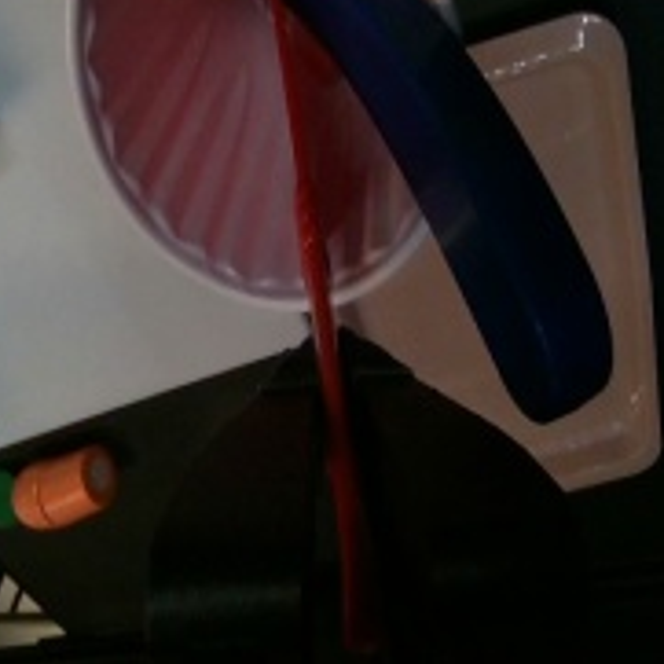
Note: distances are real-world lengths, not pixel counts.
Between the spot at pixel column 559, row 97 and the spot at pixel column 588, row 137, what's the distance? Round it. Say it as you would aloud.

Two centimetres

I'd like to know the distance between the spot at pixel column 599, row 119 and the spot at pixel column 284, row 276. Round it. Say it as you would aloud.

Sixteen centimetres

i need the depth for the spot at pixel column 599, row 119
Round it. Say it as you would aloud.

Twenty-four centimetres

